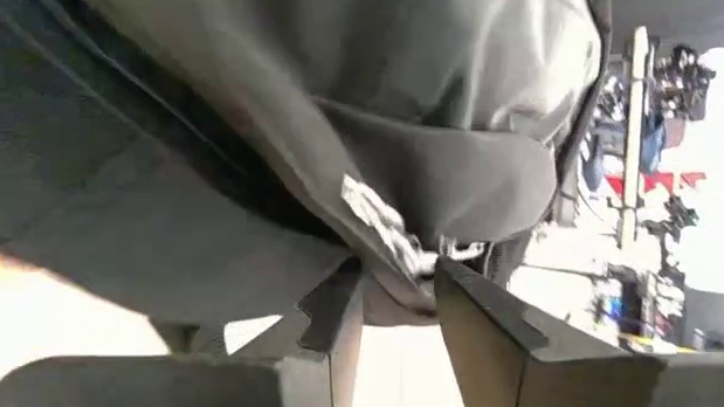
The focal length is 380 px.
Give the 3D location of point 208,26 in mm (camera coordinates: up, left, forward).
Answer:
(41, 36, 87)

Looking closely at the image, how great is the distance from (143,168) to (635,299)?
129.12 inches

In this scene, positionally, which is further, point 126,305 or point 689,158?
point 689,158

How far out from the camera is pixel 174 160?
117 millimetres

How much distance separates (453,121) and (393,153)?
0.02 m

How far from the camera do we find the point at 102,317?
159 mm

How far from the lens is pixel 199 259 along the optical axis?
0.462ft

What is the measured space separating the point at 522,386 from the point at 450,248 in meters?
0.10

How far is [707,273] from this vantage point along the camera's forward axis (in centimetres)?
242.7

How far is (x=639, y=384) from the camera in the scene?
0.126 ft

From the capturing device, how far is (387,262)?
10.4 centimetres

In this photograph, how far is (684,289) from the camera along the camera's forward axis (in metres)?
2.48

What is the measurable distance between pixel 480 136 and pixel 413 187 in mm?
31

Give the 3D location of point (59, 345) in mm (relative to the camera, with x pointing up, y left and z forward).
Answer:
(-56, 120, 148)

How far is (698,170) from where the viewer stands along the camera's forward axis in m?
2.48

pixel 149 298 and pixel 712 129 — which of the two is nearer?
pixel 149 298

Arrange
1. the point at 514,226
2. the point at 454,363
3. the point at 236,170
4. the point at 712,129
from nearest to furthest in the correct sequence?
the point at 454,363
the point at 236,170
the point at 514,226
the point at 712,129
